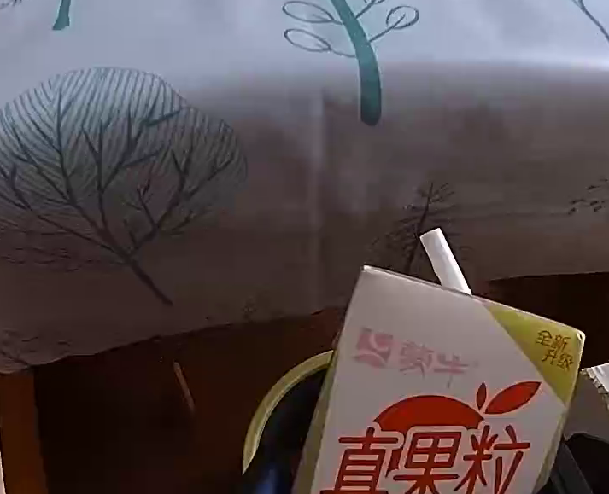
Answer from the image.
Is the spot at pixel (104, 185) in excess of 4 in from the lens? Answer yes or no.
yes
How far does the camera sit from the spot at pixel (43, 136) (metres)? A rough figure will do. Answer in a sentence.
The camera is separated from the spot at pixel (43, 136) by 0.13 m.
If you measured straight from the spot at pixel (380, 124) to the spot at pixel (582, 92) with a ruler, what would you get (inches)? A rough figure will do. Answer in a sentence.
The spot at pixel (582, 92) lies at a distance from the spot at pixel (380, 124) of about 3 in.
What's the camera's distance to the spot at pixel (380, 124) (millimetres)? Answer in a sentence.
The distance between the lens and the spot at pixel (380, 124) is 147 mm.
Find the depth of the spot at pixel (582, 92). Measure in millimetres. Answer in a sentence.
The depth of the spot at pixel (582, 92) is 148 mm.
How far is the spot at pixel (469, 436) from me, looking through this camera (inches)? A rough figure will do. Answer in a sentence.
From the viewpoint of this photo, the spot at pixel (469, 436) is 3 in away.
